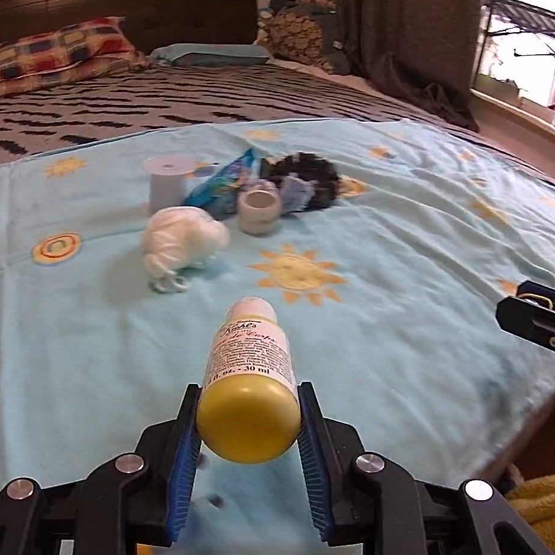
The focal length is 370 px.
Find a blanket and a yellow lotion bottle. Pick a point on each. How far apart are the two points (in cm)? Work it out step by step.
Blanket: at (11, 348), depth ~ 18.8 cm
Yellow lotion bottle: at (248, 384), depth ~ 9.9 cm
Offset across the image ~ 14.4 cm
Depth offset = 18.8 - 9.9 = 8.9 cm
Distance = sqrt(offset across the image**2 + depth offset**2) = sqrt(14.4**2 + 8.9**2) = 16.9 cm
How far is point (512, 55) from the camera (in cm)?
117.4
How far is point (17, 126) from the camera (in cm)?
65.7
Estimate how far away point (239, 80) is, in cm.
102.5
